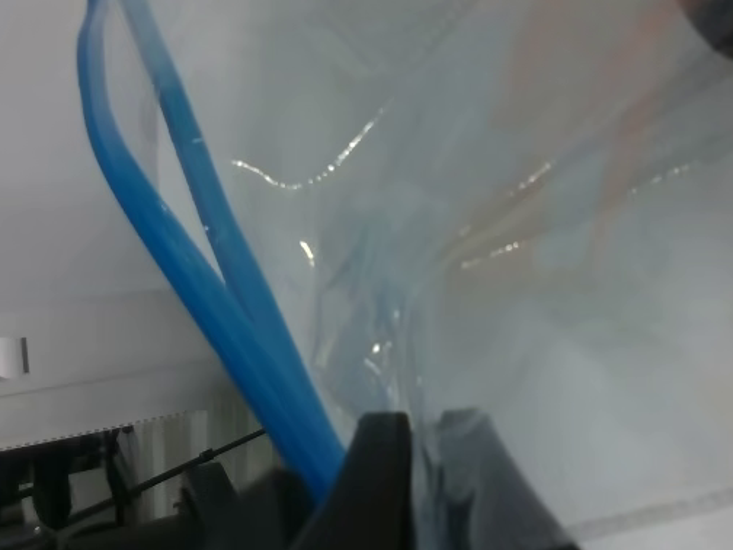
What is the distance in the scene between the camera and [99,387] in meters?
1.748

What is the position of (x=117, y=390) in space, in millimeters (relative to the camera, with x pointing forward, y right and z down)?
(1765, -493, 228)

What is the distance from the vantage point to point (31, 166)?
93.3 cm

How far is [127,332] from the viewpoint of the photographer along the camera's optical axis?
67.49 inches

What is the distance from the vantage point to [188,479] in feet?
2.273

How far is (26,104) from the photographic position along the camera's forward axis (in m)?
0.890

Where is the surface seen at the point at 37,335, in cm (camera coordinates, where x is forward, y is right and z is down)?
(164.4, -60.5, 11.0)

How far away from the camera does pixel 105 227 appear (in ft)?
3.317

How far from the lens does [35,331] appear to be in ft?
5.372

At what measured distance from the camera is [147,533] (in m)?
0.661

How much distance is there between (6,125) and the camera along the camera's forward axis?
89.6cm

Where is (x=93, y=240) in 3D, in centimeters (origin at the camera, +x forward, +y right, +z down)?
(101.6, -31.2, -3.9)

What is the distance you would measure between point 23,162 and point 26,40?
0.134 m
